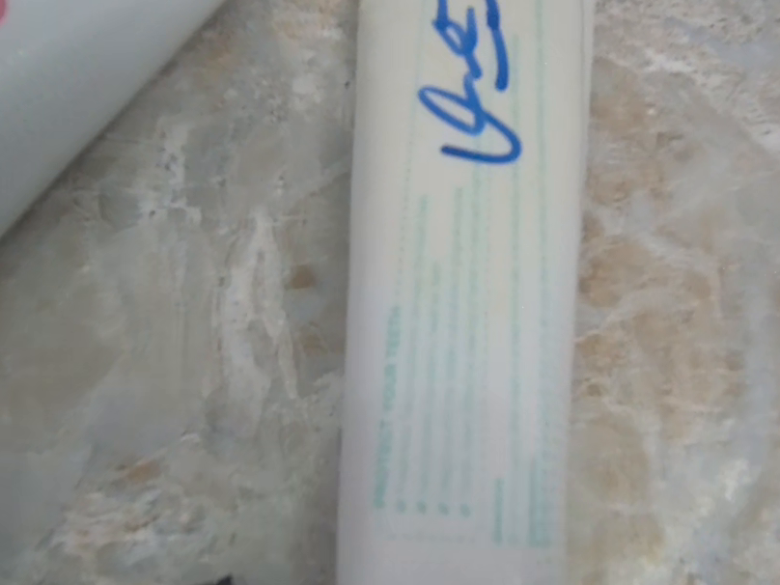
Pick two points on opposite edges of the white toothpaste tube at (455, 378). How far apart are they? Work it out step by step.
Actual span ≈ 3.3 cm
Endpoints: (346, 374), (569, 383)
Span in pixels = √((569 − 346)² + (383 − 374)²) = 223 px
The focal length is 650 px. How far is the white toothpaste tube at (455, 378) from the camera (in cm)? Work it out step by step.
Depth = focal length × actual span / span in pixels = 650 × 3.3 / 223 = 9.6 cm
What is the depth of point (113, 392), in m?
0.105
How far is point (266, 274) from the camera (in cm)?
11.3
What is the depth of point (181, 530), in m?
0.100
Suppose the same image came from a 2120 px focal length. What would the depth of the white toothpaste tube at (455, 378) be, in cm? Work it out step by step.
Depth = focal length × actual span / span in pixels = 2120 × 3.3 / 223 = 31.4 cm
